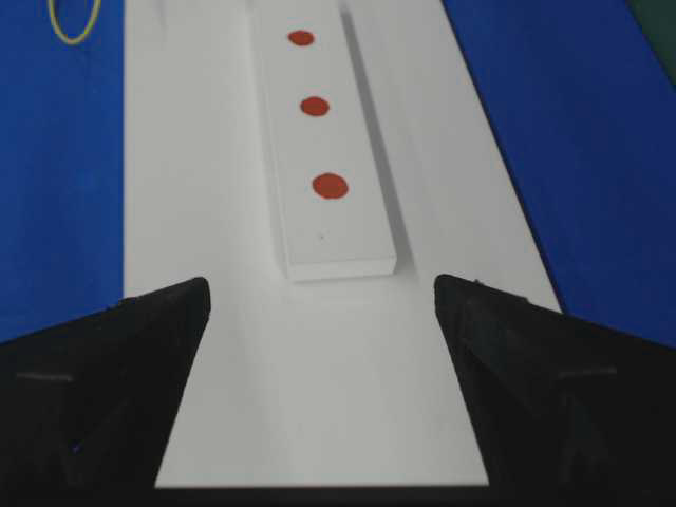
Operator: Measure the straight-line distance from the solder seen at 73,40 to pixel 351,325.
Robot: 27.5 centimeters
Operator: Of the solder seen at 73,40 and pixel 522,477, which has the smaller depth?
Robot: pixel 522,477
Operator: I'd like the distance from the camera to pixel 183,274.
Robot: 35.7 centimeters
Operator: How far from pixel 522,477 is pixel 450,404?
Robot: 20.9 centimeters
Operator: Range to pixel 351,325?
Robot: 34.6 centimeters
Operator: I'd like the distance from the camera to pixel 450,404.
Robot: 32.6 centimeters
